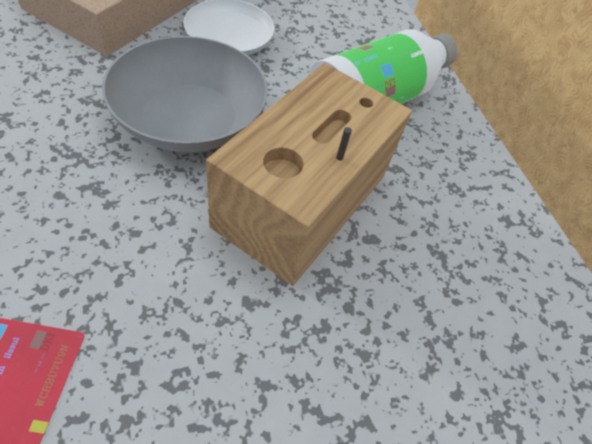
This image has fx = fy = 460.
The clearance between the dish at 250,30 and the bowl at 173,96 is 2.0 cm.
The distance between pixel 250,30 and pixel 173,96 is 12.3 cm.
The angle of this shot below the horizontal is 55°.
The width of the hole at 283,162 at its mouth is 2.4 cm.
